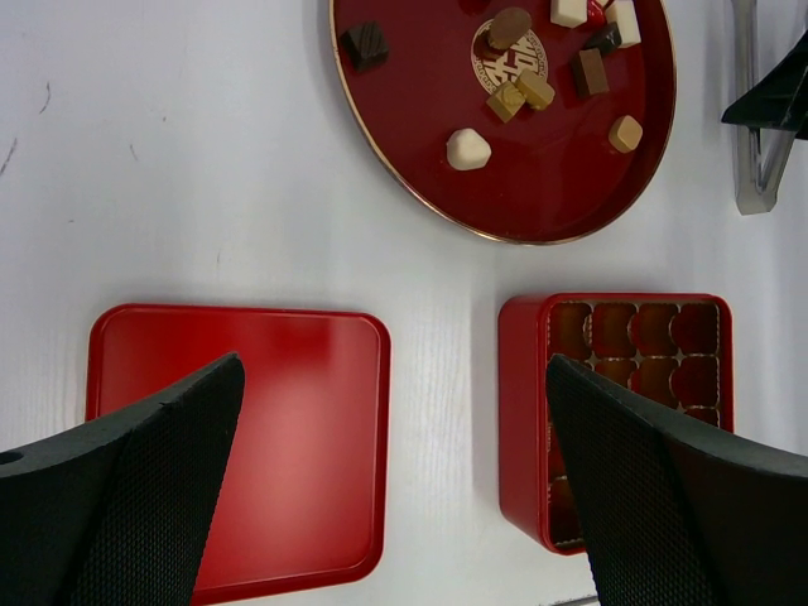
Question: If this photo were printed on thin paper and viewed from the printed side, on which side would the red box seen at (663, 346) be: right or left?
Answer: right

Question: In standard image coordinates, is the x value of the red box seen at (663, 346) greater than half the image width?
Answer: yes

